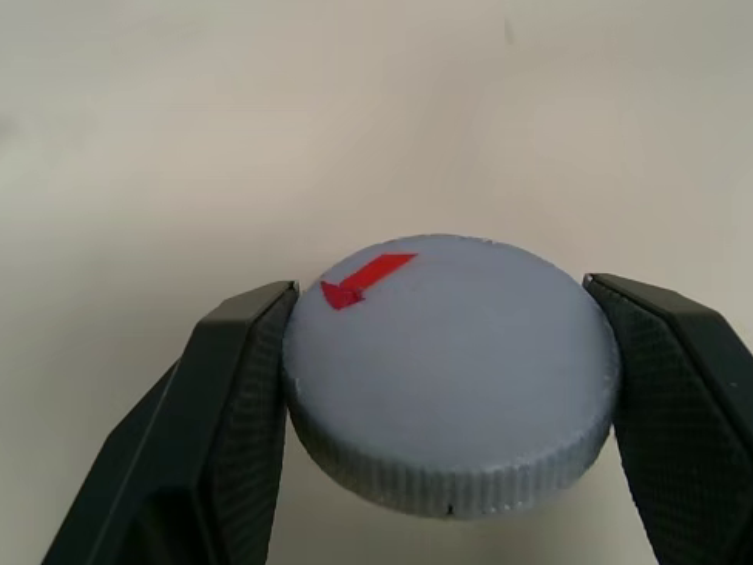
gripper aperture needed for the lid at (451, 374)?
A) 4.4 cm
B) 8.7 cm
C) 2.3 cm
D) 16.9 cm
-> A
